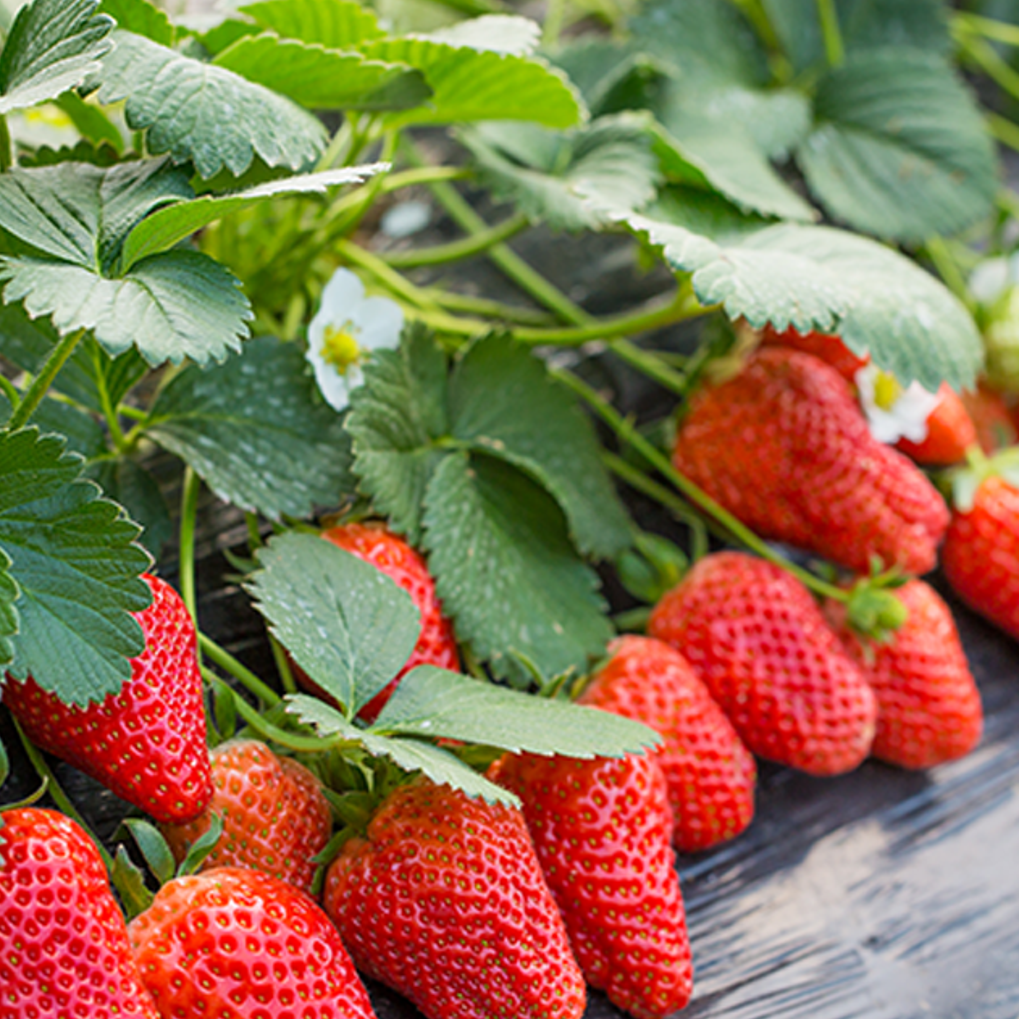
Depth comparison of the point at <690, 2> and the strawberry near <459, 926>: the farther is the point at <690, 2>.
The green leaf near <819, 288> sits thirty-one centimetres from the camera.
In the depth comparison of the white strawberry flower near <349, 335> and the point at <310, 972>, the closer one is the point at <310, 972>.
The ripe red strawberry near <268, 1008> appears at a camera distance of twenty-eight centimetres.
